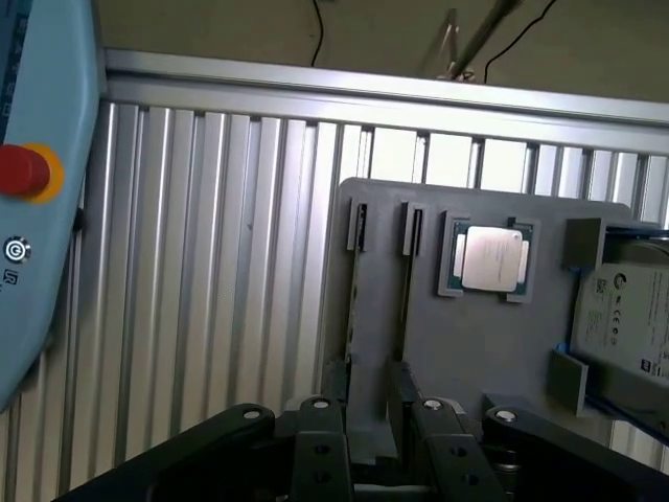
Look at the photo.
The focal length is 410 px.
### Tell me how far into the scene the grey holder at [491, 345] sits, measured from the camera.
29.1 centimetres from the camera.

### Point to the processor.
[489, 258]

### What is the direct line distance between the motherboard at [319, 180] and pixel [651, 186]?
No motherboard in view, so I can't say.

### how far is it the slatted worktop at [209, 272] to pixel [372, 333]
Approximately 12.5 centimetres.

